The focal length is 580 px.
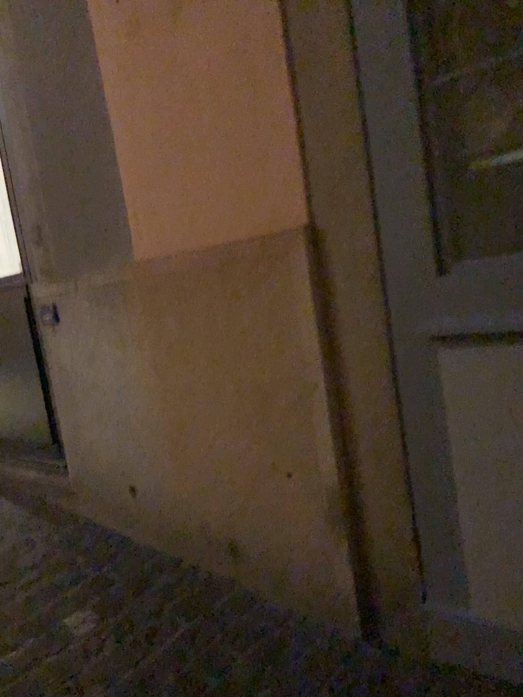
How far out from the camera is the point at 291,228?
1465mm

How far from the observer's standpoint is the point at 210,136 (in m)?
1.58

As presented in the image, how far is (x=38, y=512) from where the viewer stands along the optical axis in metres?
2.37

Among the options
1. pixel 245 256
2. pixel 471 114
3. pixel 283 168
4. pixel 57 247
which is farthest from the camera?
pixel 57 247

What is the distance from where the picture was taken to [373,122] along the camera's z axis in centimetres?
129

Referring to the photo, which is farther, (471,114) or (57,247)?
(57,247)

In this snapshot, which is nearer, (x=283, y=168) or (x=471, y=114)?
(x=471, y=114)

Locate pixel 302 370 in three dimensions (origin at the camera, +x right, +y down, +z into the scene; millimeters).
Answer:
(110, 77, 1508)

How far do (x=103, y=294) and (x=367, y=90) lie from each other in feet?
3.76

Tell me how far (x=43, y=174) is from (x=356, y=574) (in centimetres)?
177

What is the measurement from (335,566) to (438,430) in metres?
0.52

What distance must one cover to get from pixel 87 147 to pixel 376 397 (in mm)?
1282

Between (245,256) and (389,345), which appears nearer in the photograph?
(389,345)

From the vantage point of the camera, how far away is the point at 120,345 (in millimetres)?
2010

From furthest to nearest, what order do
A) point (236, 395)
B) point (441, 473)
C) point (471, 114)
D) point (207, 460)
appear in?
point (207, 460) > point (236, 395) > point (441, 473) > point (471, 114)

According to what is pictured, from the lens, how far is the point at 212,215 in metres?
1.63

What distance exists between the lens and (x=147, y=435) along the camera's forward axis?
2012 mm

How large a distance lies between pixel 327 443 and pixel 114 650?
0.80 m

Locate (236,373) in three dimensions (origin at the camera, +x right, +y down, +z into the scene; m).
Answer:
(-0.07, 0.09, 1.67)

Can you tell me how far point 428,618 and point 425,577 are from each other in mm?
107

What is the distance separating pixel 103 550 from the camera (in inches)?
80.6

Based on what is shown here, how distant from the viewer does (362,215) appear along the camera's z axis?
4.44ft

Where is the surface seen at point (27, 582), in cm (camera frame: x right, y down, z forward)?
(-76, 79, 189)
